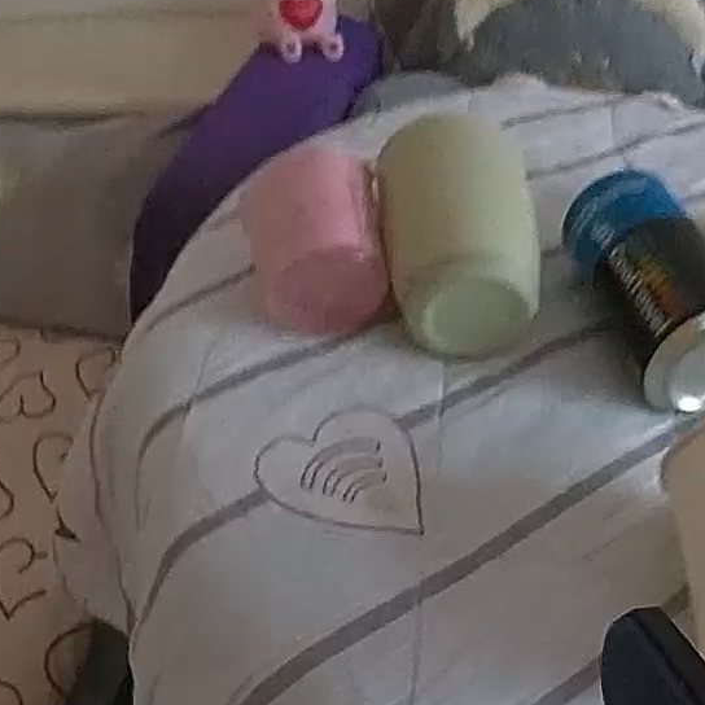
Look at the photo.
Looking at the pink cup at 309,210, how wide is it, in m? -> 0.057
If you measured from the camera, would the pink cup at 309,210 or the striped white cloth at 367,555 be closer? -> striped white cloth
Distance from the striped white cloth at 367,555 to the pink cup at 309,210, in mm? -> 156
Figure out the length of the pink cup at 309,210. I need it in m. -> 0.090
